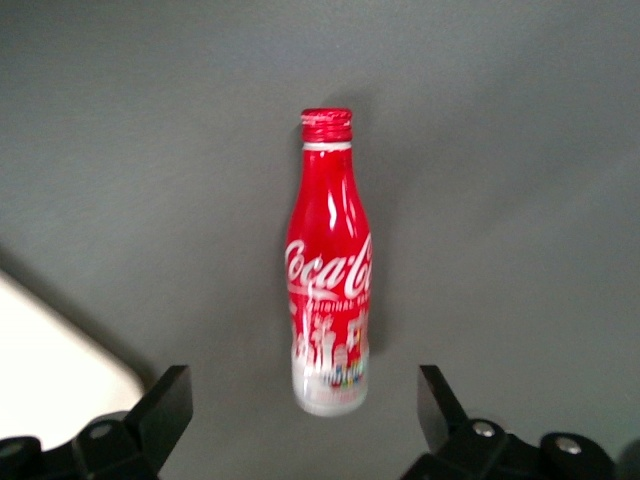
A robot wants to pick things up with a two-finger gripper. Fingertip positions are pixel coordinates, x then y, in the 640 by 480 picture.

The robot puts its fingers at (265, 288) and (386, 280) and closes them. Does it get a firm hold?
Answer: Yes

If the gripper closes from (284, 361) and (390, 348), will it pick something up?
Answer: No

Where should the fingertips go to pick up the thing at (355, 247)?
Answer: [[269, 266], [382, 259]]

